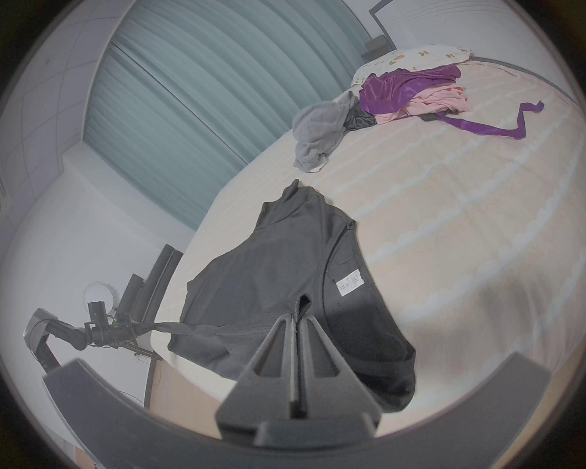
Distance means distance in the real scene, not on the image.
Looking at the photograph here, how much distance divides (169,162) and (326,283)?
2277mm

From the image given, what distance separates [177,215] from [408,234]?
9.563 ft

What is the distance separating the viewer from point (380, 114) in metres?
0.308

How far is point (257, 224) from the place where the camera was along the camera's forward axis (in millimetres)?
396

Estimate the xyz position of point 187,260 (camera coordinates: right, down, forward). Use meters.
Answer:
(-0.602, 0.149, 0.804)

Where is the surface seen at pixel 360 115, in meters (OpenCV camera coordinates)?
(0.190, -0.332, 0.358)

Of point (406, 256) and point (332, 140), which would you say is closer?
point (406, 256)

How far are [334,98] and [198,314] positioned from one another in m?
1.737

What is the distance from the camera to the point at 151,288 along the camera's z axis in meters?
1.618

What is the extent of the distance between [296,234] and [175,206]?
102.63 inches

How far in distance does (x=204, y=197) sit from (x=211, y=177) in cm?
38.0

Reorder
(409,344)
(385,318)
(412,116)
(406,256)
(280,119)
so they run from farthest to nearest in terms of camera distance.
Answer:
(280,119) > (412,116) > (406,256) > (385,318) > (409,344)

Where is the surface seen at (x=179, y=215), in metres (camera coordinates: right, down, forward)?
(-1.863, -0.305, 2.250)

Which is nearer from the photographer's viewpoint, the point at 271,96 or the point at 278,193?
the point at 278,193

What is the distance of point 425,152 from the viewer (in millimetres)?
194

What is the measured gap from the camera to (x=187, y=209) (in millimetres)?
2156

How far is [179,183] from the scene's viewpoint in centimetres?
178.5

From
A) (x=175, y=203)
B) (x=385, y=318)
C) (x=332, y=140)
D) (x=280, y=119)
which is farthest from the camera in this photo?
(x=175, y=203)

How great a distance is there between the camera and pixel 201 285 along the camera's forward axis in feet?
1.457

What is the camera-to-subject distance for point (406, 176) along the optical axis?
199mm

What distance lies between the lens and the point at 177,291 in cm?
63.9

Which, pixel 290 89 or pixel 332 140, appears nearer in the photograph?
pixel 332 140

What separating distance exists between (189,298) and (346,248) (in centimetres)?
53.2
